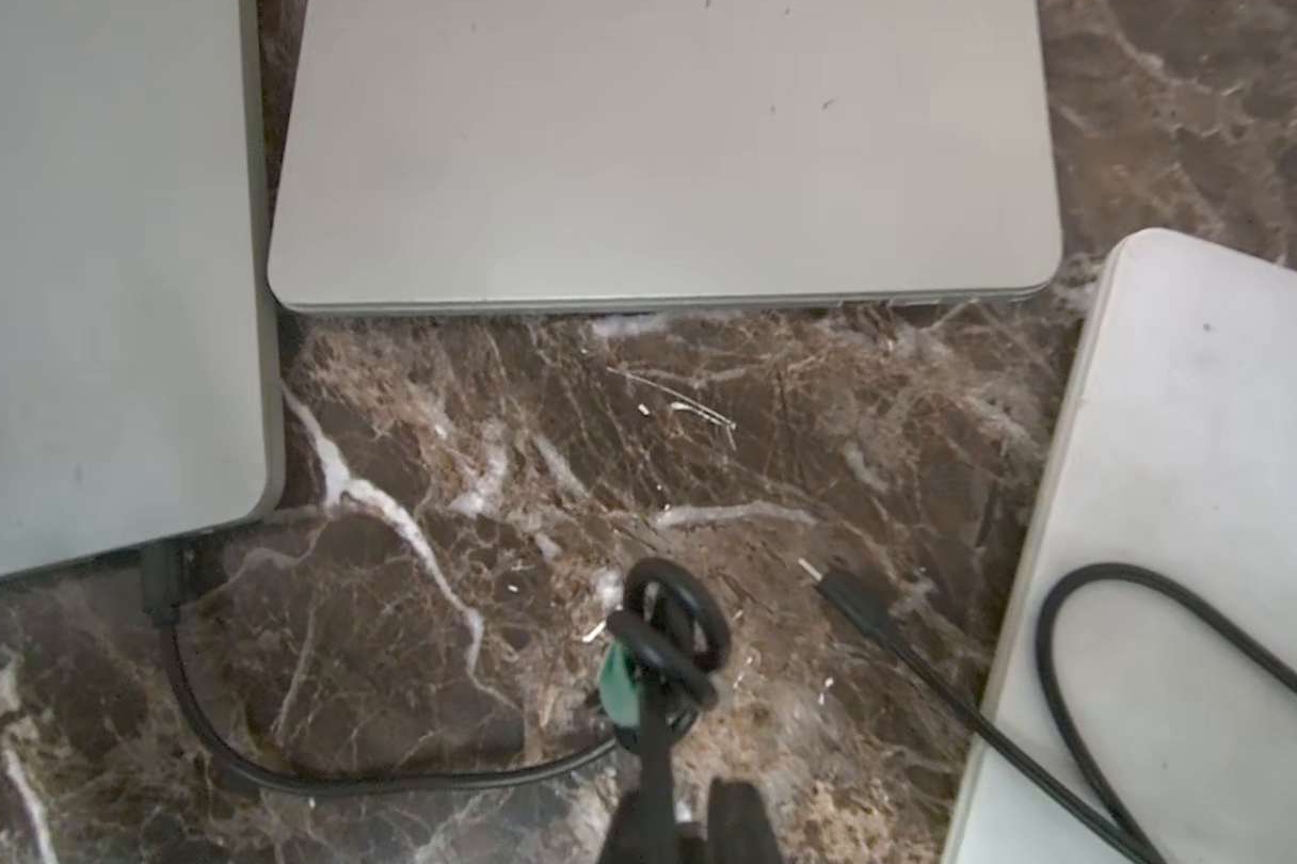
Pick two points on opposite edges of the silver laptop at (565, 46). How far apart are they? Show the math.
True size: about 21.0 cm
Edge pixels: (302, 46), (1039, 46)
Size in the image = 1039 - 302 = 737 px
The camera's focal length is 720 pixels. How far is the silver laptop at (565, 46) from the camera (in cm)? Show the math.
Distance from the camera = focal length * true size / size in the image = 720 * 21.0 / 737 = 20.5 cm
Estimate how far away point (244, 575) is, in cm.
19.2
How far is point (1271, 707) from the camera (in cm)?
15.4
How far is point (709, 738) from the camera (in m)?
0.17
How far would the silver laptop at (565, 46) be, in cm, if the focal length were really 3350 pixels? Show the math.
Distance from the camera = focal length * true size / size in the image = 3350 * 21.0 / 737 = 95.5 cm
